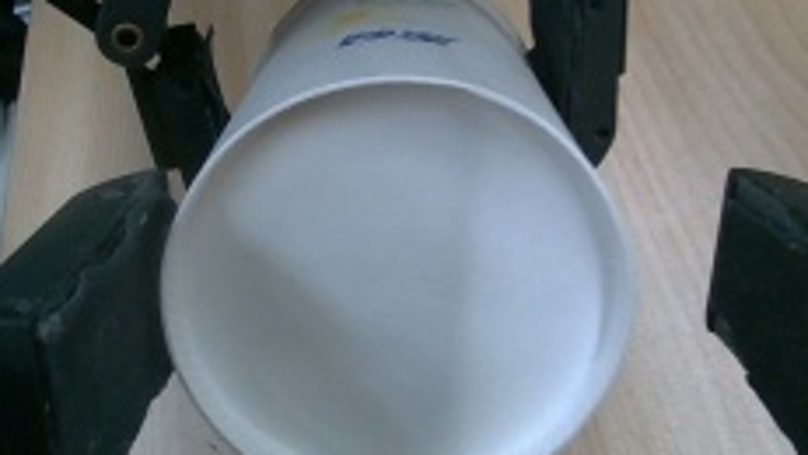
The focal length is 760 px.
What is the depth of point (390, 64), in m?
0.087
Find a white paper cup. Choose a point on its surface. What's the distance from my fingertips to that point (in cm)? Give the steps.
Where the fingertips would meet: pixel (443, 218), depth ≈ 11.2 cm
White paper cup: pixel (397, 260), depth ≈ 9.0 cm
Ahead = object depth - fingertip depth = 9.0 - 11.2 = -2.2 cm
Right of the fingertips ≈ -0.7 cm
Down from the fingertips ≈ 0.4 cm
Distance = √(ahead² + right² + down²) = √((-2.2)² + (-0.7)² + 0.4²) = 2.3 cm
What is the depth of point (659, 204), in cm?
20.1
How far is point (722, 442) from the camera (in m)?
0.167
